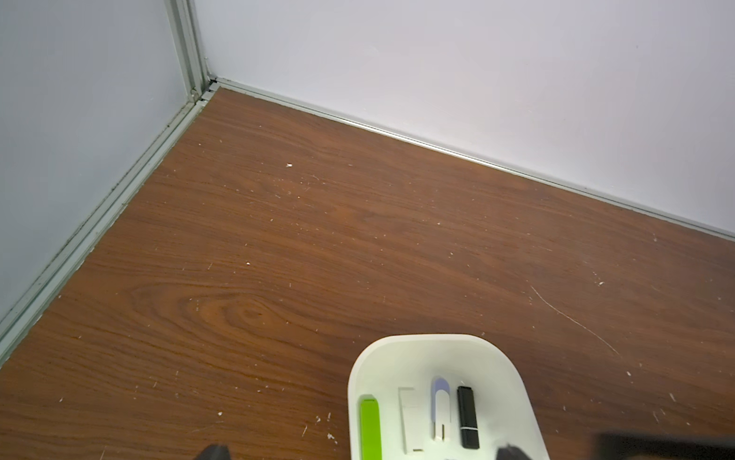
<question>At what distance from the camera does the surface at (510, 27) appear? I need it in cm.</question>
<answer>Roughly 48.5cm.</answer>
<question>What's the distance to the surface at (27, 38) from the camera position? I need it in cm.</question>
<answer>Maybe 31.7cm.</answer>
<question>How far back from the lens is the surface at (69, 12)? I need it in cm.</question>
<answer>The depth is 35.6cm.</answer>
<question>What's the difference between how far the surface at (600, 38) is and how far the surface at (205, 290) is from the camera? I need it in cm.</question>
<answer>Something like 13.6cm.</answer>
<question>Of the two, the surface at (36, 437) and the surface at (89, 361), which is closest to the camera?</question>
<answer>Pretty sure it's the surface at (36, 437).</answer>
<question>The surface at (89, 361) to the surface at (600, 38), how far? I need it in cm.</question>
<answer>It's about 71.3cm.</answer>
